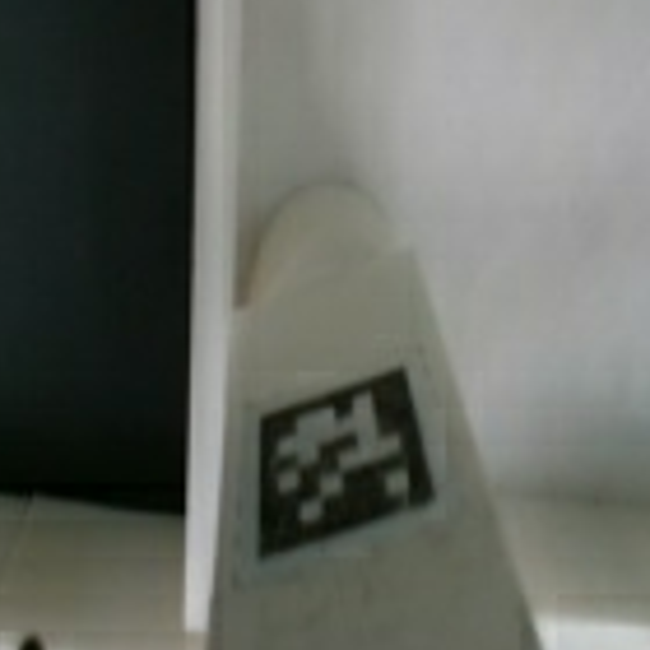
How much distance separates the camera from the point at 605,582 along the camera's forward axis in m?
0.145

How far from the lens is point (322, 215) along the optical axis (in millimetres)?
135

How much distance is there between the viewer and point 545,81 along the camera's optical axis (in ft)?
0.464

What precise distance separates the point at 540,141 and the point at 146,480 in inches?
3.52

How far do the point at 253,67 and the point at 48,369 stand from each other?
2.16 inches

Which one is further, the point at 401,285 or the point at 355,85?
the point at 355,85

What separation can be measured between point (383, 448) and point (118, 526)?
0.082 metres

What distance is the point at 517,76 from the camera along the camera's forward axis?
0.141 meters

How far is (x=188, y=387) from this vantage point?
15.1cm

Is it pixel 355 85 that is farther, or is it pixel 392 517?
pixel 355 85

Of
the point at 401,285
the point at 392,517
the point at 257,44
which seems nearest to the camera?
the point at 392,517

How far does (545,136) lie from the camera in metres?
0.144

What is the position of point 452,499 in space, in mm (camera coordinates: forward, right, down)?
(83, 14, 11)

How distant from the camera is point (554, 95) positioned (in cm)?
14.2

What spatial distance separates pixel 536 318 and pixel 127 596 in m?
0.088

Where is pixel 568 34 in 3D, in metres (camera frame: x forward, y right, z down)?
(0.140, 0.046, -0.031)

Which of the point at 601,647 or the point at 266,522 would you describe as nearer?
the point at 266,522

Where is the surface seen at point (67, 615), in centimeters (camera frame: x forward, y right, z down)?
(13.7, -4.9, 3.1)

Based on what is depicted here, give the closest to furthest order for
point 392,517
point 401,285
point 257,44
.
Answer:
point 392,517 < point 401,285 < point 257,44

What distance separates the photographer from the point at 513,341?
15.2 cm

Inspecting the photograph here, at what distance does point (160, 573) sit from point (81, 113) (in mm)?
53

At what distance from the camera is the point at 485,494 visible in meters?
0.084
